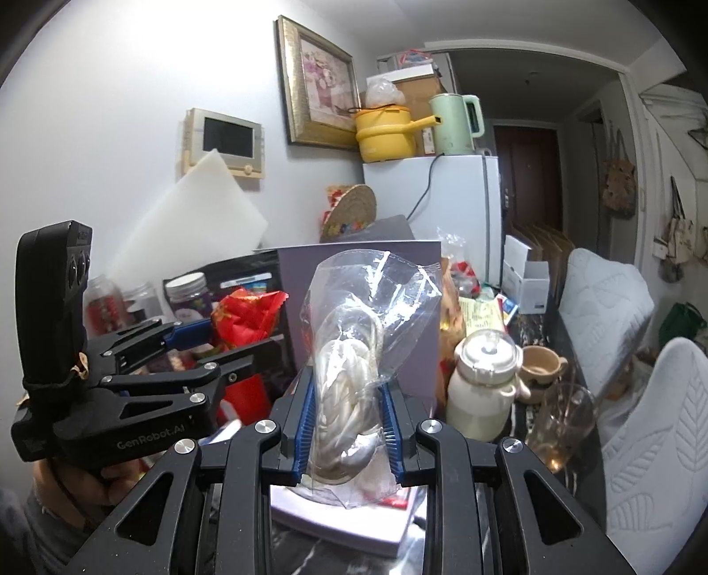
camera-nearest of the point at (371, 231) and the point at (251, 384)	point at (251, 384)
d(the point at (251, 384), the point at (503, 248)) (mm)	896
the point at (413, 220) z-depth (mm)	954
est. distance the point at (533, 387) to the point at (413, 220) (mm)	748
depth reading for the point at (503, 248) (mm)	844
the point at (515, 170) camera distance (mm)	2781
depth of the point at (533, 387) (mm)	350
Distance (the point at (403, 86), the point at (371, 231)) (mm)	839
